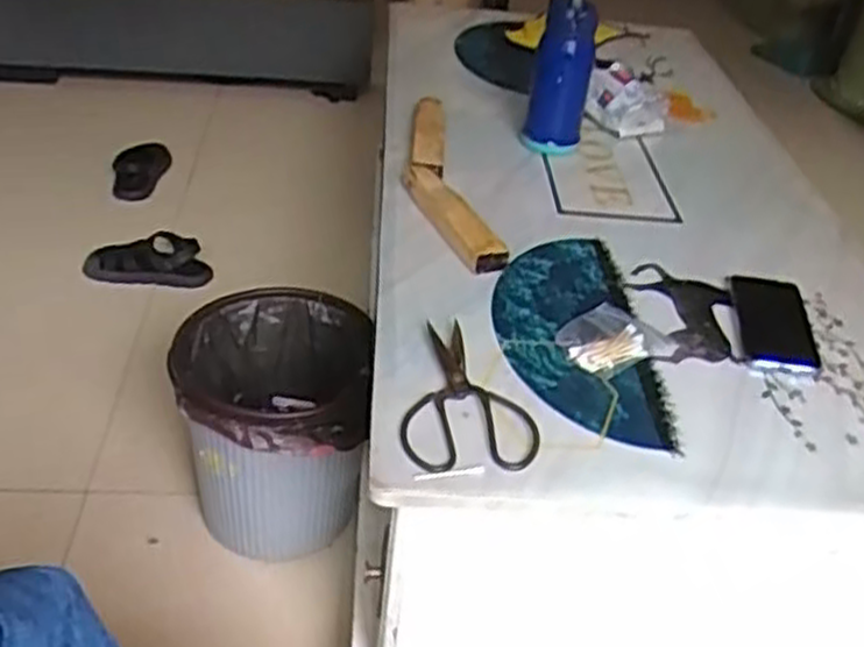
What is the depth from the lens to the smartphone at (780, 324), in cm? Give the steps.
Opposite edges: (775, 280), (775, 368)
Actual span across the view ≈ 9.4 cm
Span in the image = 368 - 280 = 88 px
Focal length ≈ 910 px
Distance = focal length × actual span / span in the image = 910 × 9.4 / 88 = 97.2 cm
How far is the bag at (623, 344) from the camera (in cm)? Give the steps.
Opposite edges: (555, 336), (677, 347)
Actual span across the view ≈ 12.3 cm
Span in the image = √((677 - 555)² + (347 - 336)²) = 122 px
Distance = focal length × actual span / span in the image = 910 × 12.3 / 122 = 91.7 cm
